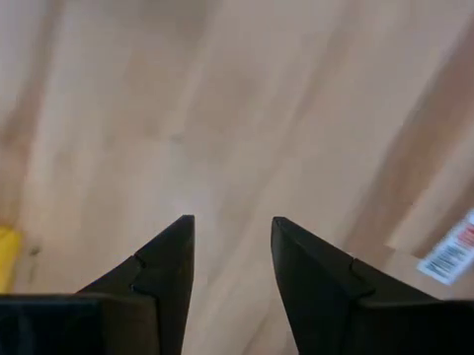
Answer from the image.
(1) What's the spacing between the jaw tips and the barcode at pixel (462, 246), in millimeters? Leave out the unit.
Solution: 237
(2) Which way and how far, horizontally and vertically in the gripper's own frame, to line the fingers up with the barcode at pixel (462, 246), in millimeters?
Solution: right 188, down 78
